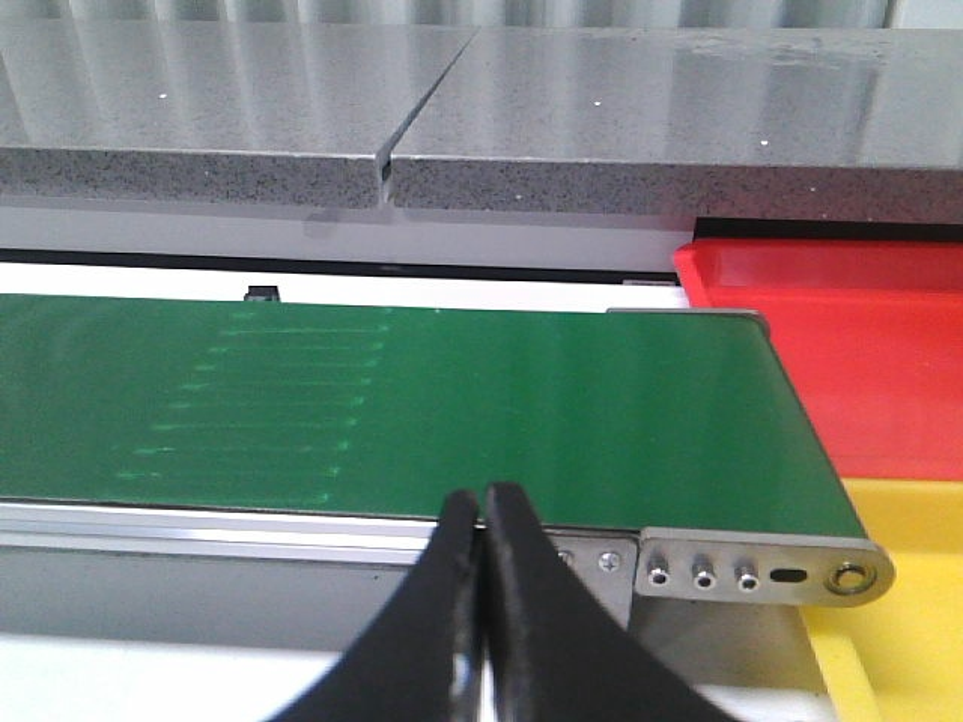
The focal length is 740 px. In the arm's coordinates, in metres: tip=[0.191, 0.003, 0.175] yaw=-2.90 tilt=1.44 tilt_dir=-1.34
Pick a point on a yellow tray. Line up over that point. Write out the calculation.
Yellow tray: at (888, 653)
Going straight down, the gripper lands: below the image
Gap right in the image ~ 0.155 m
Gap up in the image ~ 0.107 m
Image right, in the arm's axes = (cos(yaw), sin(yaw)) = (cos(-2.90), sin(-2.90)) = (-0.971, -0.239)
Image up, in the arm's axes = (-sin(yaw), cos(yaw)) = (0.239, -0.971)
Move = gap right * image right + gap up * image up = 0.155 * (-0.971, -0.239) + 0.107 * (0.239, -0.971) = (-0.125, -0.141) m
New position = tip + move = (0.191, 0.003) + (-0.125, -0.141) = (0.066, -0.138) m
Distance to move = sqrt((-0.125)**2 + (-0.141)**2) = 0.188 m
Already lined up (within 0.02 m)? 0.188 >= 0.02, so no
